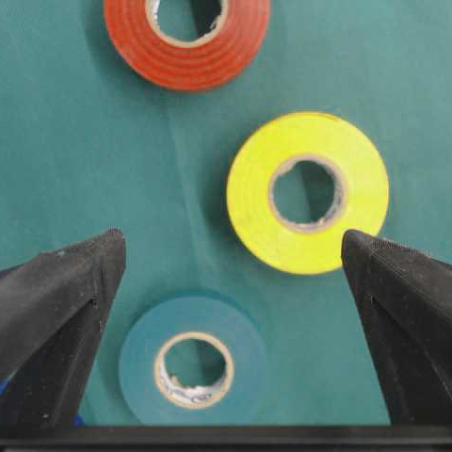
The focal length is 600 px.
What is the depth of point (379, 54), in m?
0.291
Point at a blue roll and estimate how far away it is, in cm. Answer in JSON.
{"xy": [154, 395], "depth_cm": 28.6}
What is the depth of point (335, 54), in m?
0.291
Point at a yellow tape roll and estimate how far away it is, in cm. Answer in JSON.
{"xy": [305, 249], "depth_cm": 27.9}
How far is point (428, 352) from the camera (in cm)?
11.4
